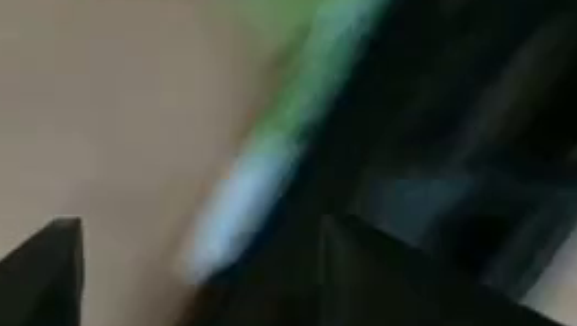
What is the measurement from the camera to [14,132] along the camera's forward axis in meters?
0.133

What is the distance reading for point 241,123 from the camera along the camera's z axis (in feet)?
0.523

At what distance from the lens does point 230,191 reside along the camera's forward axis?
166 mm

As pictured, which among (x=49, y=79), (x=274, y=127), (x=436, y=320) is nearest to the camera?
(x=436, y=320)

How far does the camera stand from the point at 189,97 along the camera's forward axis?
0.150 m

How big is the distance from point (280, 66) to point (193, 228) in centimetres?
4.3

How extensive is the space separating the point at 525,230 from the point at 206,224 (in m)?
0.084

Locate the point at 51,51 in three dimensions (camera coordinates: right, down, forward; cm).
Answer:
(-4.5, -2.1, 12.9)

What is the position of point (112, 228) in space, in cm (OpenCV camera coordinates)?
(-3.9, 1.5, 15.6)

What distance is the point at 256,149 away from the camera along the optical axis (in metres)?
0.164

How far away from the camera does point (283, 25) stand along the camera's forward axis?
0.153m

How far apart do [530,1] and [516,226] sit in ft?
0.192

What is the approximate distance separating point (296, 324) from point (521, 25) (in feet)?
0.282

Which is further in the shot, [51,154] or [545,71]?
[545,71]

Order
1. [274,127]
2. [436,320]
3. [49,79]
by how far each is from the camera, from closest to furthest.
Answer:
[436,320] < [49,79] < [274,127]

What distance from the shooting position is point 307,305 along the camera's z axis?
176 mm

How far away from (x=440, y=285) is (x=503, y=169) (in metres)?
0.109

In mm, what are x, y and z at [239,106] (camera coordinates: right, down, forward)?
(-11, -12, 157)

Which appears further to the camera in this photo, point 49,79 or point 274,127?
point 274,127

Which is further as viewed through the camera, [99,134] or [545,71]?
[545,71]

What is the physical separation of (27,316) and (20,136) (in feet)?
0.241

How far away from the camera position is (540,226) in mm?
201

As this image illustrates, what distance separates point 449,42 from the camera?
0.549ft
